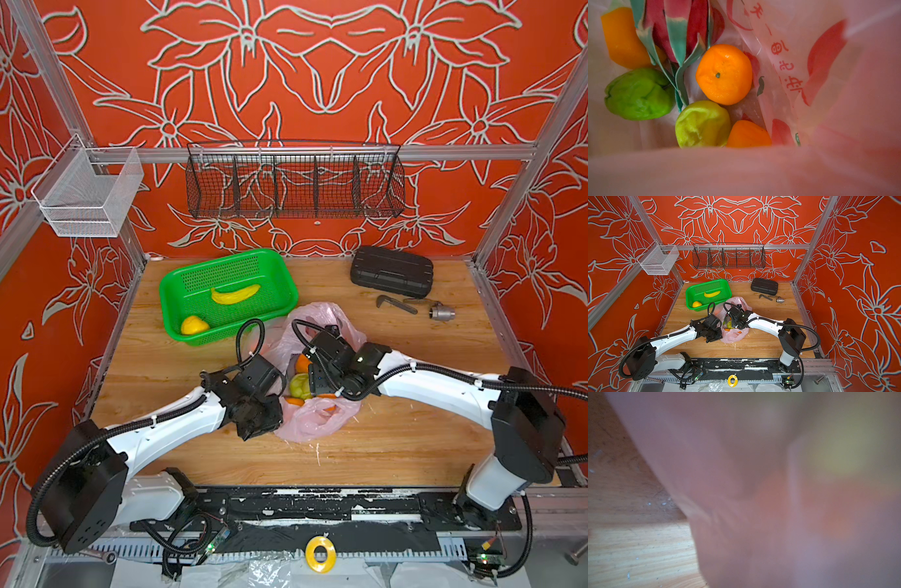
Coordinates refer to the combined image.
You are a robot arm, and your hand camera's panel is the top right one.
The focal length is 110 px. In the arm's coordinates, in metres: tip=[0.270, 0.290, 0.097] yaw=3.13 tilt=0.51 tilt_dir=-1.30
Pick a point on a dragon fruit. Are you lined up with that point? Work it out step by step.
Dragon fruit: pixel (676, 25)
Spot straight below the gripper: (744, 140)
Offset right in the picture ≈ -0.066 m
Offset up in the picture ≈ 0.117 m
Picture right, in the arm's axes = (cos(yaw), sin(yaw)) = (cos(3.13), sin(3.13)) = (-1.000, 0.012)
Picture up, in the arm's axes = (-sin(yaw), cos(yaw)) = (-0.012, -1.000)
Move = offset right × picture right + offset up × picture up = -0.066 × (-1.000, 0.012) + 0.117 × (-0.012, -1.000) = (0.065, -0.118) m
Target = tip + move = (0.270, 0.290) + (0.065, -0.118) = (0.335, 0.172) m
Length of the move = √(0.065² + (-0.118)²) = 0.135 m
Lined up (within 0.02 m)? 0.135 ≥ 0.02, so no
